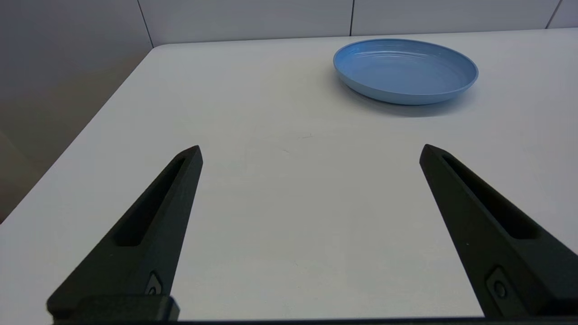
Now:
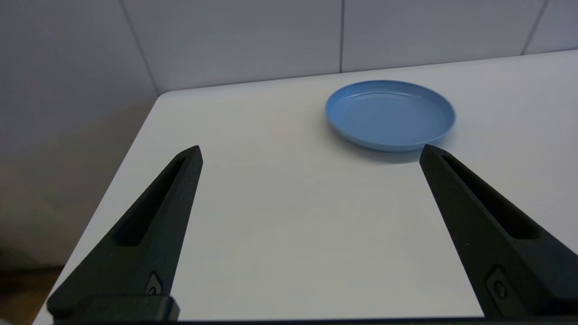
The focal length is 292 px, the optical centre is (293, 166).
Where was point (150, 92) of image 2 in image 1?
[145, 43]
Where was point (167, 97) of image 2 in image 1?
[162, 50]
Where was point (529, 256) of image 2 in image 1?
on the gripper
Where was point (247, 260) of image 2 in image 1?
[240, 202]
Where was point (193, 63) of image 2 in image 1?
[194, 15]
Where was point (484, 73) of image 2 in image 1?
[506, 41]
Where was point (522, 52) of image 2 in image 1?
[546, 26]
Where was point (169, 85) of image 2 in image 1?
[166, 38]
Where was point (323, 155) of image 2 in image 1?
[330, 106]
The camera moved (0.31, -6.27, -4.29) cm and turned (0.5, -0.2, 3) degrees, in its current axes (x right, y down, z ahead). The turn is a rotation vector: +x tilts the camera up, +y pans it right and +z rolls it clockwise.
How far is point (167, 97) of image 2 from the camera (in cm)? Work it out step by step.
In image 1: (162, 50)
Lens distortion: small
Corrected for the turn = (162, 50) rotated by (-0.5, 0.2, -3) degrees = (158, 60)
Disparity in y = 60 - 97 = -37 px
Pixels from centre = 60 - 166 = -106 px
Depth = (focal length * move down - pixels from centre * move ahead) / disparity = (292 * (-6.27) - (-106) * (-4.29)) / (-37) = (-1830.84 - 454.74) / (-37) = -2285.58 / (-37) = 61.8 cm
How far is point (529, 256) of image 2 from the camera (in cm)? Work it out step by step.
In image 1: it moves with the camera, so can't triangulate
Depth ≈ 6.9 cm
